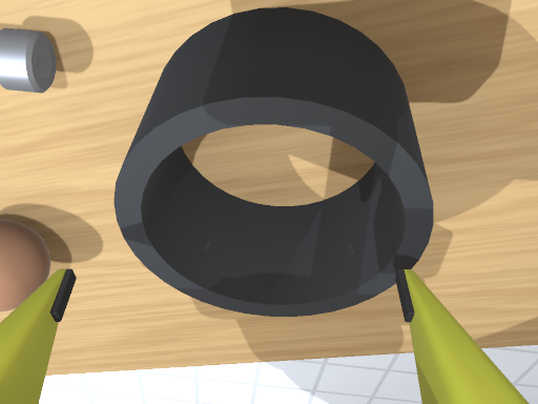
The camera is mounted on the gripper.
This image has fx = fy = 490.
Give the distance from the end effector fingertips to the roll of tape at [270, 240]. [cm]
Roughly 5.4 centimeters.
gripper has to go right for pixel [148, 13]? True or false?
False.
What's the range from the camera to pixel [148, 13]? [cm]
Roughly 14.8 centimeters.
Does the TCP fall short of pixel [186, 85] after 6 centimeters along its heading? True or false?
False.
